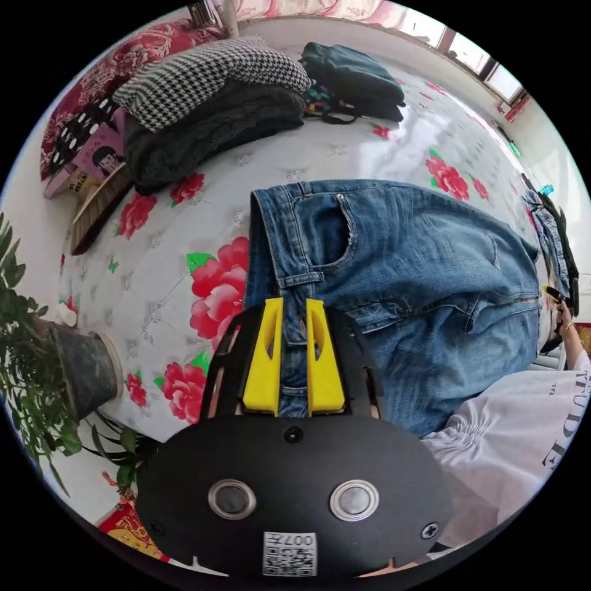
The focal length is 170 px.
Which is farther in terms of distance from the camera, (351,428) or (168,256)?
(168,256)

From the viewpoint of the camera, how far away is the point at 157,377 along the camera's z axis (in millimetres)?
271

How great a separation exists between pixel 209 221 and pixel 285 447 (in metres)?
0.343

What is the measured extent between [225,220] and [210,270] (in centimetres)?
9.4

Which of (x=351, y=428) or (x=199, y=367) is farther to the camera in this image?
(x=199, y=367)

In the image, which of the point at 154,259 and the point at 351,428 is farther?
the point at 154,259

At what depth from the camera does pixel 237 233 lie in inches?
10.85

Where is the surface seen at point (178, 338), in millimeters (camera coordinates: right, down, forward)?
(-219, 71, 273)

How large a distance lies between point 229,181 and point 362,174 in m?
0.268

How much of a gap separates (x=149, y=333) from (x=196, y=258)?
0.189 m

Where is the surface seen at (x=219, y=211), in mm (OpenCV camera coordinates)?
(-144, -164, 279)

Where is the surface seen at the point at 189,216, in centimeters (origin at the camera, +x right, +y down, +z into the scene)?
(-21.3, -16.5, 28.0)

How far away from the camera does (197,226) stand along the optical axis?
27.9 cm

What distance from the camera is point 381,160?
28.2 centimetres

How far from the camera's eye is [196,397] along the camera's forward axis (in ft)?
0.871

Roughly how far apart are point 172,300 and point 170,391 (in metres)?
0.189

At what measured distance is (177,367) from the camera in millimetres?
271

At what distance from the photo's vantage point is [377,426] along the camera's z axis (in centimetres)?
4.7

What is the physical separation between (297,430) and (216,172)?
16.90 inches

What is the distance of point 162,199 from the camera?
28.5 cm

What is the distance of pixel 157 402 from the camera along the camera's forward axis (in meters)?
0.265
